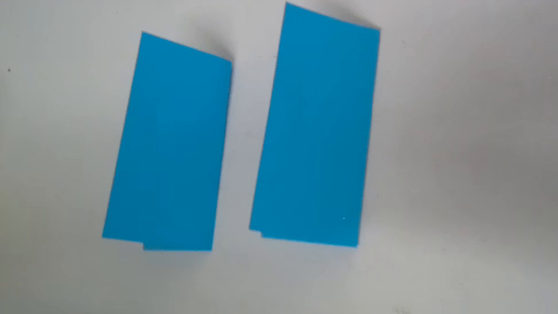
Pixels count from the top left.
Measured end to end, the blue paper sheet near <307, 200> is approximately 11.6 cm.
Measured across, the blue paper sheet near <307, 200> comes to 5.7 cm.
